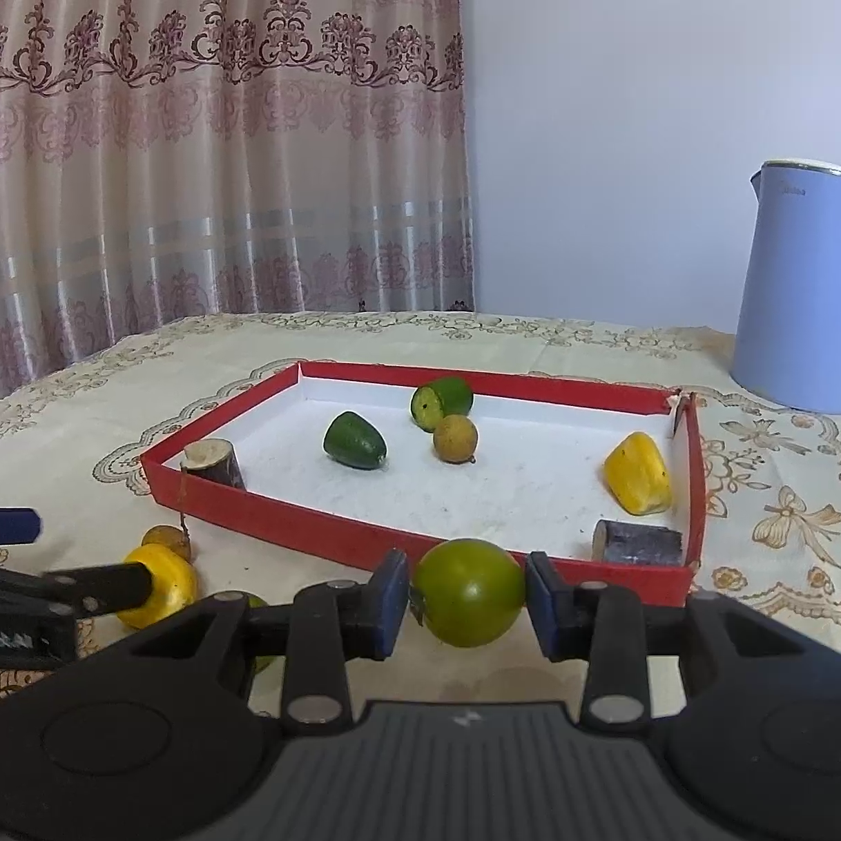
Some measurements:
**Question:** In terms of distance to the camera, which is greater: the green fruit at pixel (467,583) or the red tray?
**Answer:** The red tray

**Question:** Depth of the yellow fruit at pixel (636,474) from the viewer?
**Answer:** About 26.9 cm

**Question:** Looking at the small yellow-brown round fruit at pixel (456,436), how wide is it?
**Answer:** About 2.8 cm

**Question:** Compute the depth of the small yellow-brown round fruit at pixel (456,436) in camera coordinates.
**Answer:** About 31.7 cm

